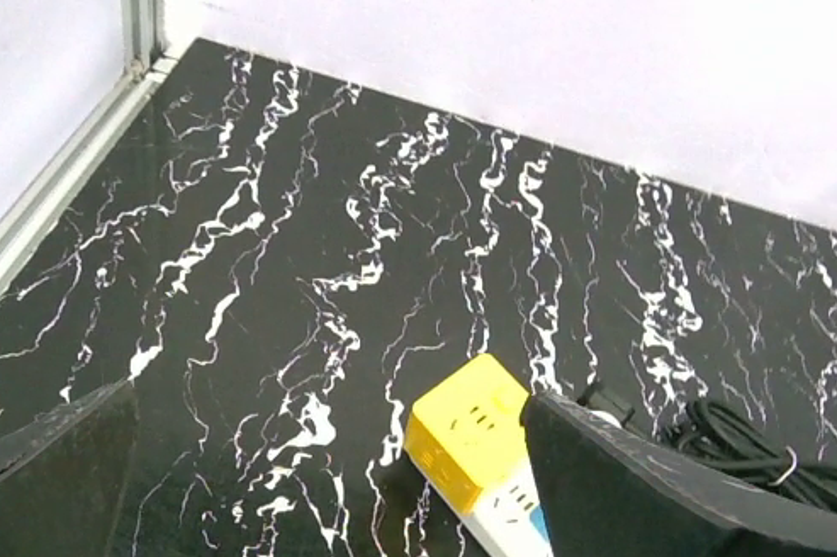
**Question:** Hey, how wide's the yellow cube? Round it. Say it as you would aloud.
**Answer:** eight centimetres

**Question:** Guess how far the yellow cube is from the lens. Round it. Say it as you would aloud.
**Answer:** thirty-six centimetres

